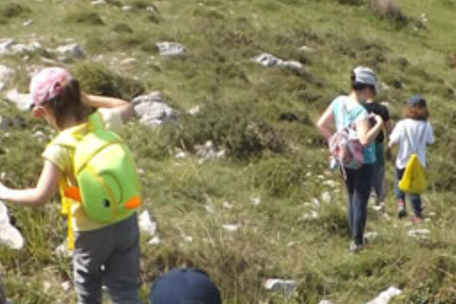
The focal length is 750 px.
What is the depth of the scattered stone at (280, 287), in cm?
621.1
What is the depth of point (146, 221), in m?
6.762
